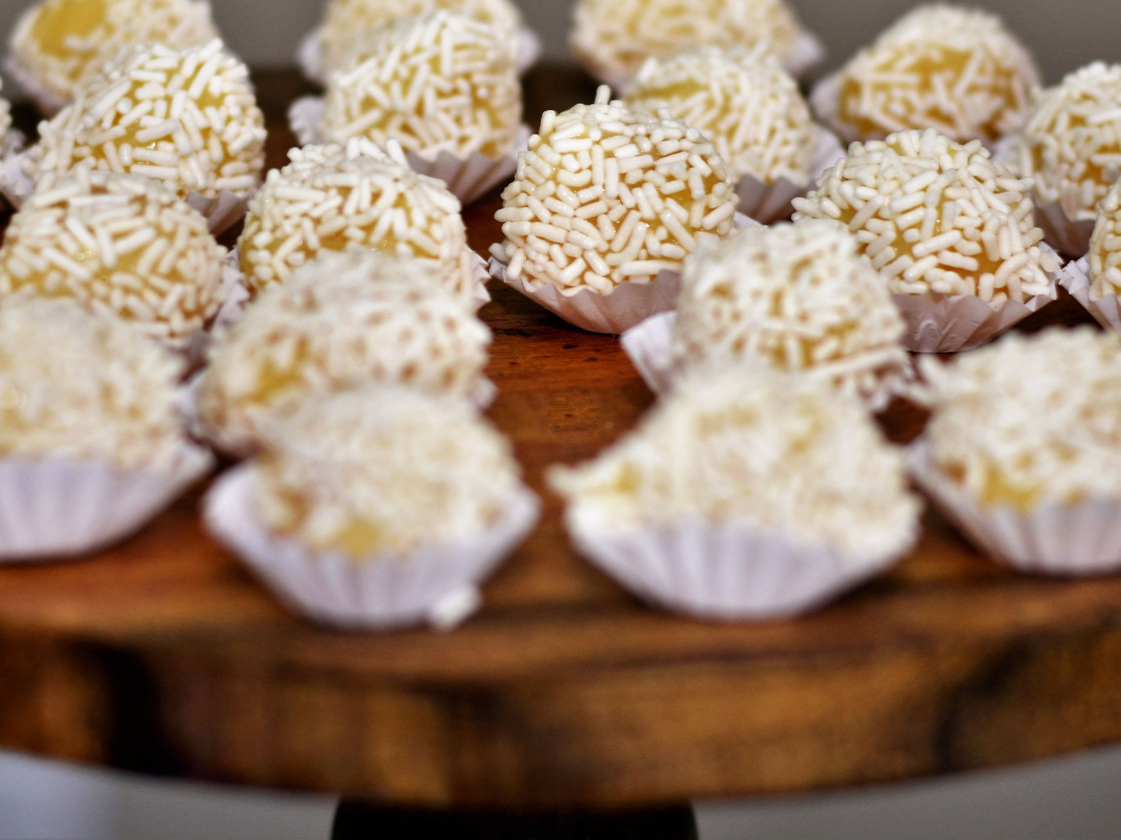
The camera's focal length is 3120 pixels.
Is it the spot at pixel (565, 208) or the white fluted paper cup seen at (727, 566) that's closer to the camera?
The white fluted paper cup seen at (727, 566)
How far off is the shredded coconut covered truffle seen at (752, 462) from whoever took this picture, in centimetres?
Approx. 34.9 centimetres
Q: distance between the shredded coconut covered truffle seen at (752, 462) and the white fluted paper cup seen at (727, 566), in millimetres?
Approx. 12 millimetres
